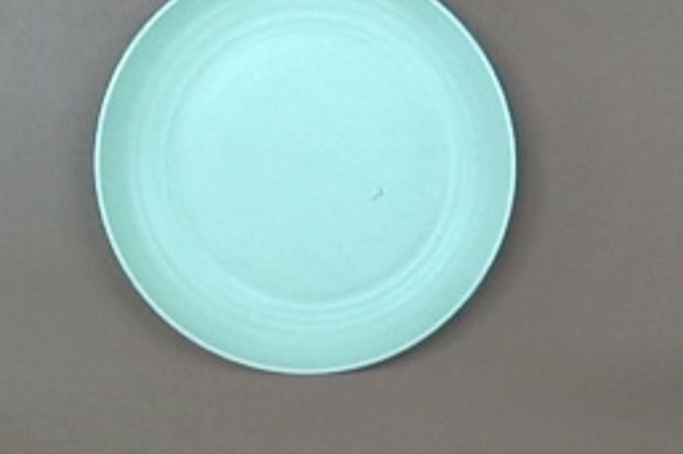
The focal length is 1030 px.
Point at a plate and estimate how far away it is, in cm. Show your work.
Location: (306, 155)
Opposite edges: (97, 163), (514, 163)
Apparent size = 514 - 97 = 417 px
Physical size: about 22.5 cm
Distance = focal length * physical size / apparent size = 1030 * 22.5 / 417 = 55.6 cm
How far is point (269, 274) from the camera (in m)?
0.568
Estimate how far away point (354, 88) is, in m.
0.563
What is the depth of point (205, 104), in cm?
56.4
